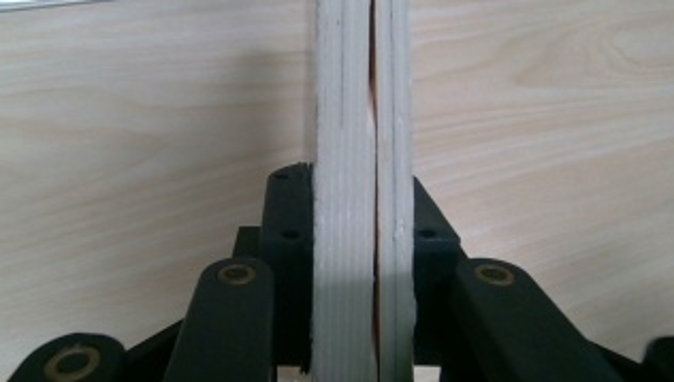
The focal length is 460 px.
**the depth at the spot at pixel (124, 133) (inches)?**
Looks like 7.2 inches.

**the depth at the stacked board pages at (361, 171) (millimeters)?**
I'd say 69 millimeters.

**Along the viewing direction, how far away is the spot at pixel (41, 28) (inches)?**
It's roughly 6.8 inches from the lens.

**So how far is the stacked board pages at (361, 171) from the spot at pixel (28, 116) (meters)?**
Approximately 0.160 meters.

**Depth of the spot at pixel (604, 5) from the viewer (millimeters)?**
It's roughly 314 millimeters from the lens.

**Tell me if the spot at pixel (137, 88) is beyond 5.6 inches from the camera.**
Yes.

